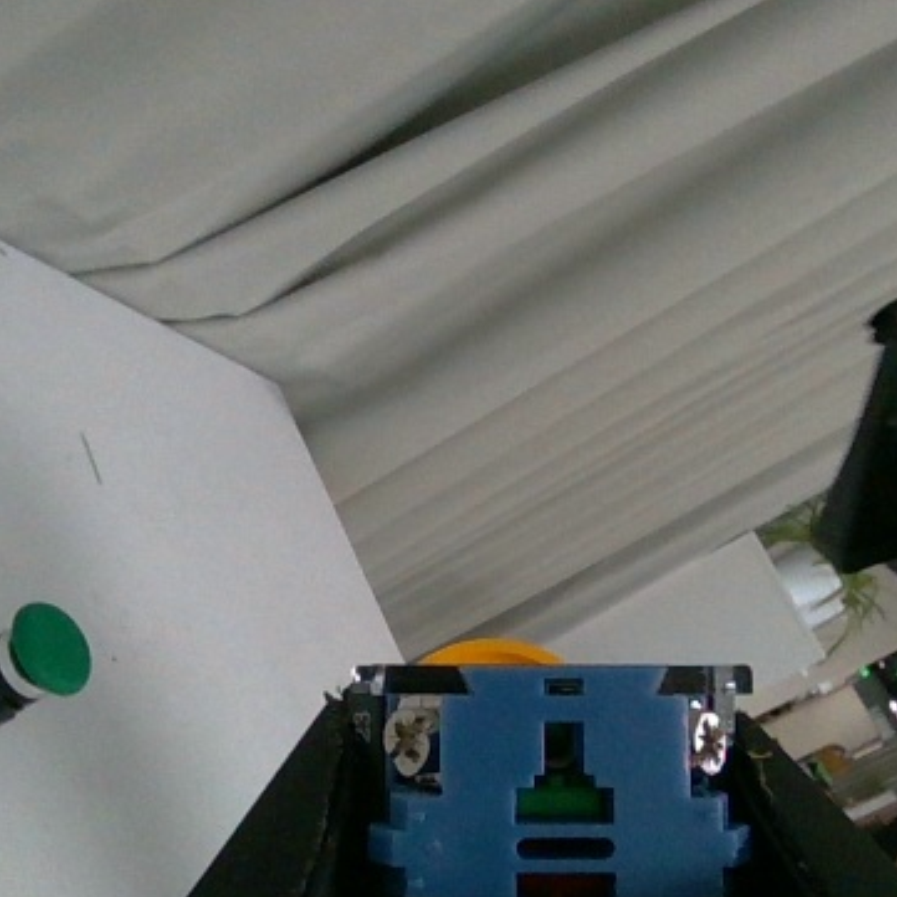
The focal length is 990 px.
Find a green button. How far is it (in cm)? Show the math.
Position in the image: (50, 652)
Endpoints: (50, 605), (50, 692)
Size in the image = 692 - 605 = 87 px
Physical size ≈ 3.4 cm
Depth = focal length · physical size / size in the image = 990 · 3.4 / 87 = 38.7 cm
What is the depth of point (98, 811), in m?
0.46
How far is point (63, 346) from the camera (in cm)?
64.4
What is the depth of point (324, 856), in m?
0.07
